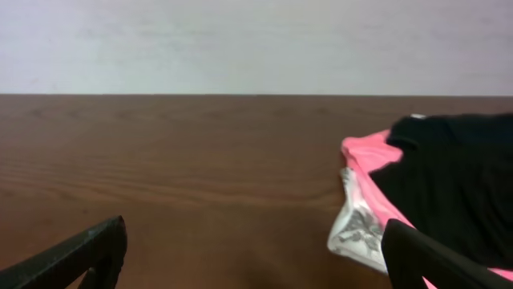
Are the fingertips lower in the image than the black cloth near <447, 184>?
yes
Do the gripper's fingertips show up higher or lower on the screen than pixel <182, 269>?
higher
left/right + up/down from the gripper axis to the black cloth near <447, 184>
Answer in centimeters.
21.7cm to the right, 9.1cm down
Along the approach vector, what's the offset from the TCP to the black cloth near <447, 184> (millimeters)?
175mm
